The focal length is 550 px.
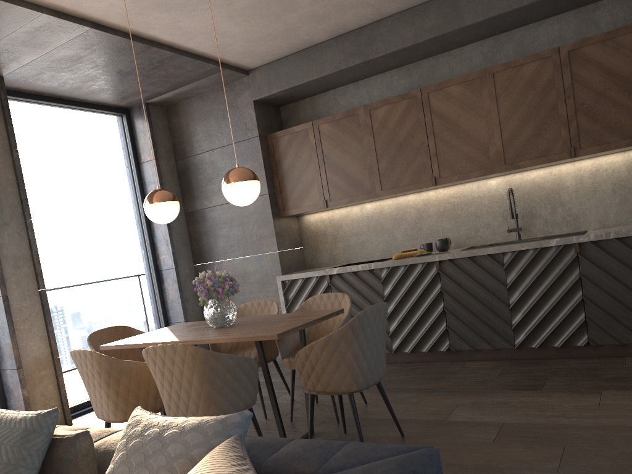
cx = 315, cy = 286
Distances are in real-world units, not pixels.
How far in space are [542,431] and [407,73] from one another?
3613 mm

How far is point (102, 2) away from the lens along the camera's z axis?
12.1ft

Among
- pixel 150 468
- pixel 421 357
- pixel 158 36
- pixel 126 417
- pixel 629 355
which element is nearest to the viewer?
pixel 150 468

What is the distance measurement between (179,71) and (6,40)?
1.53m

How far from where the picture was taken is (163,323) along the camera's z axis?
241 inches

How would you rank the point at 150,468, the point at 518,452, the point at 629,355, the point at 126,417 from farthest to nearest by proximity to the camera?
1. the point at 629,355
2. the point at 126,417
3. the point at 518,452
4. the point at 150,468

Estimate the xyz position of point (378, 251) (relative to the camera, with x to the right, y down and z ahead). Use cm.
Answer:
(64, -37, 562)

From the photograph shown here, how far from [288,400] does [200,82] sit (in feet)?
10.9

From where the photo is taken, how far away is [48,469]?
1930 mm

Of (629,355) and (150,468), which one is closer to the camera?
(150,468)

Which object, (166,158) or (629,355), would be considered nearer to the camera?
(629,355)

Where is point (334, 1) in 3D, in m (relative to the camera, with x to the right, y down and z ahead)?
(0.14, -2.23, 4.26)

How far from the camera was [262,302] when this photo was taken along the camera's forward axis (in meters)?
4.42

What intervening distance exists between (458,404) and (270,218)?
2874mm

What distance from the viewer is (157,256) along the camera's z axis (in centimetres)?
610

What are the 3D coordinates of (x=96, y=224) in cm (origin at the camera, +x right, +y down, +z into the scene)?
(-223, -64, 553)

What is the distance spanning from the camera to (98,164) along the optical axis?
562 cm

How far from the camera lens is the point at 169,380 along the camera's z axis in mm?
2769

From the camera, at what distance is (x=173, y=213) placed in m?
3.69

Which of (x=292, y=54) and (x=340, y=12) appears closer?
(x=340, y=12)

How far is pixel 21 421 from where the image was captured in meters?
1.94

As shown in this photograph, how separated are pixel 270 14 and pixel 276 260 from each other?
2.33m

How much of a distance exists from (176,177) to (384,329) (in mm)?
3984
